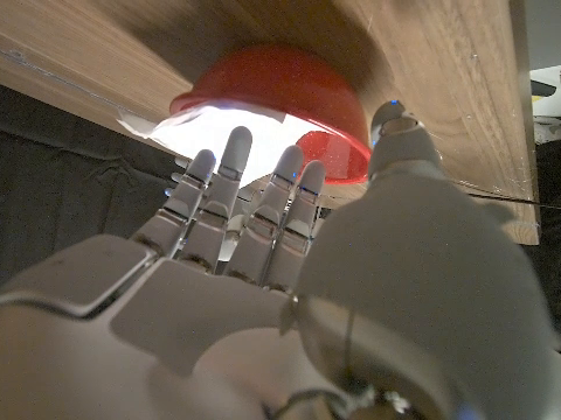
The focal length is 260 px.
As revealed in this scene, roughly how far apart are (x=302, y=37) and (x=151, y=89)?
22.4 cm

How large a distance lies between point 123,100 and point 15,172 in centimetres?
36.1

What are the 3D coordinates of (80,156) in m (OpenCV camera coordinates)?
(-0.475, -0.117, 0.576)

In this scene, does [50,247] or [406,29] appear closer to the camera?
[406,29]

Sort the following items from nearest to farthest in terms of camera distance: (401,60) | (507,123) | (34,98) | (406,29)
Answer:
(406,29) < (401,60) < (507,123) < (34,98)

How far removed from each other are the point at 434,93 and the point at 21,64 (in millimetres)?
500

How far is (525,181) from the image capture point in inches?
11.48

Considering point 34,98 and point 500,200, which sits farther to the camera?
point 34,98

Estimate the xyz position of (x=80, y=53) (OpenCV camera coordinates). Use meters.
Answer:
(-0.211, -0.153, 0.259)

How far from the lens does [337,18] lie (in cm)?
14.6

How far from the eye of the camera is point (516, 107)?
0.601 feet

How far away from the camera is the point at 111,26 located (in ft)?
0.66

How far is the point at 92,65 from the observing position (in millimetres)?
282

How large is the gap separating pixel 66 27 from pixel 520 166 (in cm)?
42.5

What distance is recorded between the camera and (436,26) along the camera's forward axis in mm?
138

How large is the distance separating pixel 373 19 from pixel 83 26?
0.23 metres

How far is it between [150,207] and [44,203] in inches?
9.04

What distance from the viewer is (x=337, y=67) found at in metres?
0.18

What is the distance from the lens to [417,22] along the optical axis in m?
0.14

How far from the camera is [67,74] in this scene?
0.33 metres

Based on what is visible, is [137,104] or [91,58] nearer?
[91,58]

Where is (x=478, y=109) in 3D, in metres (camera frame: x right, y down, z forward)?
(0.133, -0.063, 0.193)

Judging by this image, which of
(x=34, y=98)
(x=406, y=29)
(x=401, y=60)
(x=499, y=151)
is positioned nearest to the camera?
(x=406, y=29)
